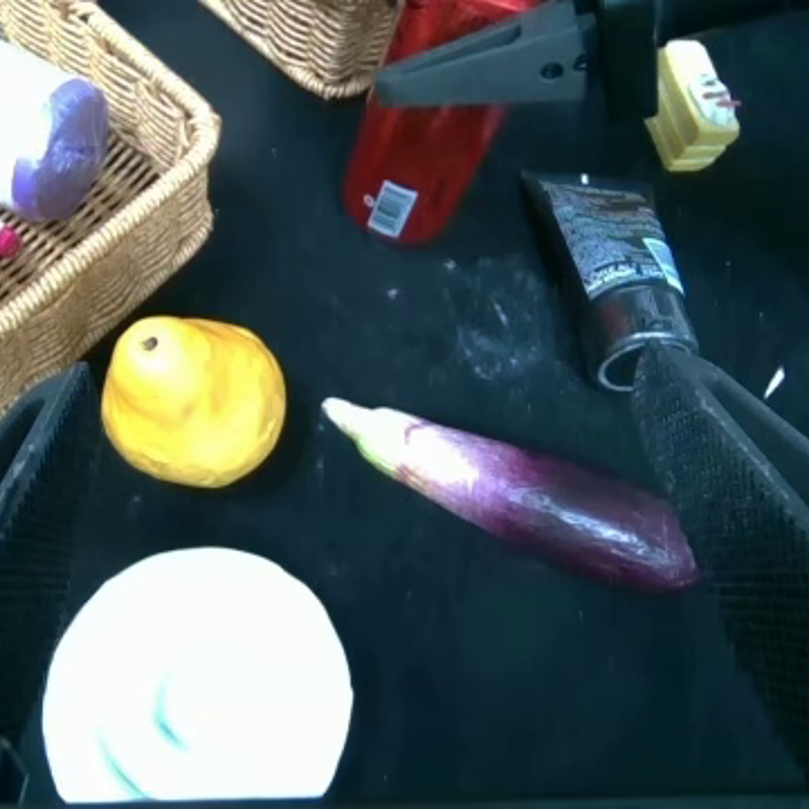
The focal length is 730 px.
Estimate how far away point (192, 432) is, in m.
0.263
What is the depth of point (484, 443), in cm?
30.9
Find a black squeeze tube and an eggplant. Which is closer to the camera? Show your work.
Black squeeze tube: at (607, 250), depth ≈ 34.7 cm
Eggplant: at (569, 515), depth ≈ 29.4 cm
Comparison: 29.4 < 34.7
Closer to the camera: eggplant
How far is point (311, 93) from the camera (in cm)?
39.6
